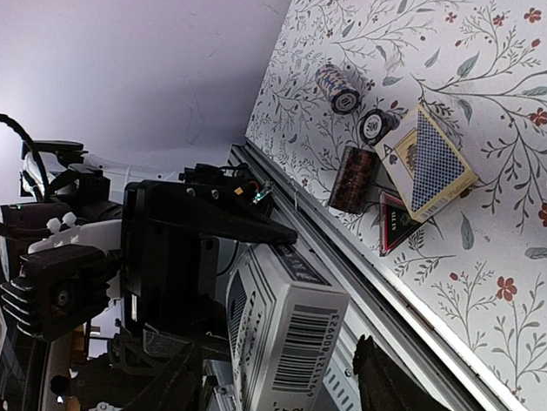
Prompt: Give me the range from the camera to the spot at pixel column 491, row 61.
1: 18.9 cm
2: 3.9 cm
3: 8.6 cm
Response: 1

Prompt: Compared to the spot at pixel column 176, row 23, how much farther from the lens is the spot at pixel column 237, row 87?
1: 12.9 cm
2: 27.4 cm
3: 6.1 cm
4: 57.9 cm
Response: 1

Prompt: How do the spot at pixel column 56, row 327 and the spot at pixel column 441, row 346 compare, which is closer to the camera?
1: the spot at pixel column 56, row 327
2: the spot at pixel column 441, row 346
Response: 1

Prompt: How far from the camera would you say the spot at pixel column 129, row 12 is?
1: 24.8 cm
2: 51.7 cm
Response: 2

